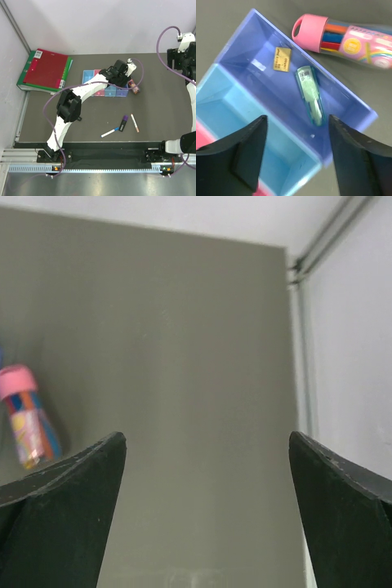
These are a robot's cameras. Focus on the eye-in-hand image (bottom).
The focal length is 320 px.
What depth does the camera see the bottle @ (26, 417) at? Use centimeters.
About 38.6 centimeters.
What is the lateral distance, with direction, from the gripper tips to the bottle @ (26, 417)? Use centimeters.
Left by 22.4 centimeters.
